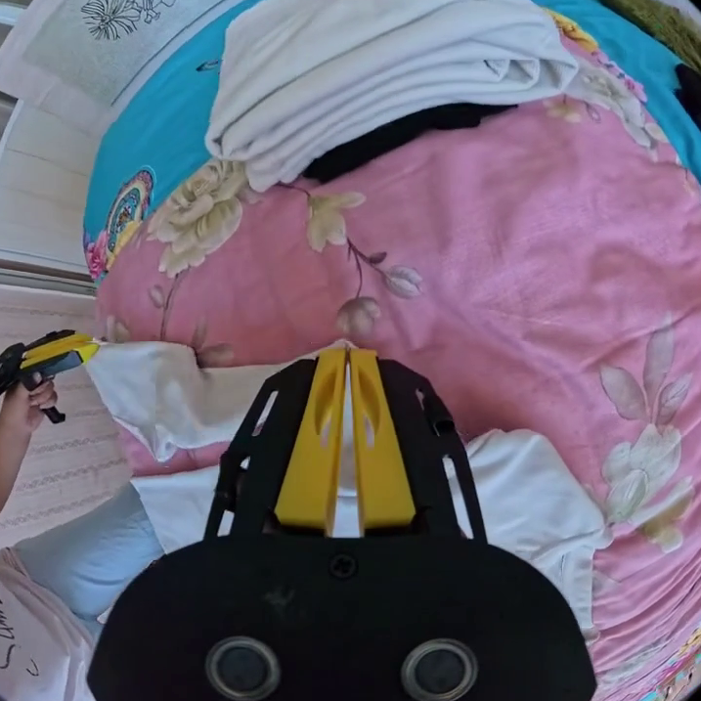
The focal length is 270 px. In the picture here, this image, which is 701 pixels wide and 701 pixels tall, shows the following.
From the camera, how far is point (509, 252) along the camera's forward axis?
157 mm

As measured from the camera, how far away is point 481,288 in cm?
16.7

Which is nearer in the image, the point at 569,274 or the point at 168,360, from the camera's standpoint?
the point at 569,274

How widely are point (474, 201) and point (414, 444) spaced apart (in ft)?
0.562

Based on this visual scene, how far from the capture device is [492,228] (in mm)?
160

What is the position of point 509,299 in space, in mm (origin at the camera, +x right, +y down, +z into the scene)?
(106, -33, 162)

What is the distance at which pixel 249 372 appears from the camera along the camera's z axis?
0.227 meters

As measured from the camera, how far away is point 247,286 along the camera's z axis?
23.4 centimetres

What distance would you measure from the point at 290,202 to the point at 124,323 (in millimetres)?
290

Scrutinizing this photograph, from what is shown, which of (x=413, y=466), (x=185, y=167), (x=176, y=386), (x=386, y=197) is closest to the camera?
(x=413, y=466)

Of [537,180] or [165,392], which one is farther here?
[165,392]

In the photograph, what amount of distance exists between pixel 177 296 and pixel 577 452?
0.394 m

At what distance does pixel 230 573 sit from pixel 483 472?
156 mm

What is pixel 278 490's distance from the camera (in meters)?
0.063

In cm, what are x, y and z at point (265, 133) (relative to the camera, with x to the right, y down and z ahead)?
(-5.6, -14.4, 14.3)

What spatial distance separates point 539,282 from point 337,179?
17.7 cm

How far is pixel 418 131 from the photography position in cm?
17.8

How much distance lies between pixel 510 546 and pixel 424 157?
0.310 m

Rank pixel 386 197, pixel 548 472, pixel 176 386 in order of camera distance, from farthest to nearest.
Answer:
pixel 176 386 → pixel 386 197 → pixel 548 472

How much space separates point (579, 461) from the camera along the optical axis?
5.72 inches

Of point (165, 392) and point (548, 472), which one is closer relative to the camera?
point (548, 472)

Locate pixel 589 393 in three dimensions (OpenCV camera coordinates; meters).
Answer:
(0.162, 0.029, 0.143)

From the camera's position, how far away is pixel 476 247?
0.165 m
